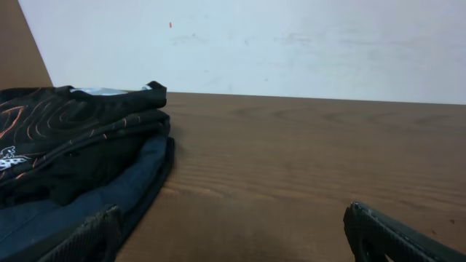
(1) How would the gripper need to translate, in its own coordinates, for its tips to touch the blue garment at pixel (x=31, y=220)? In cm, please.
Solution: left by 17.6, down by 8.7, forward by 7.7
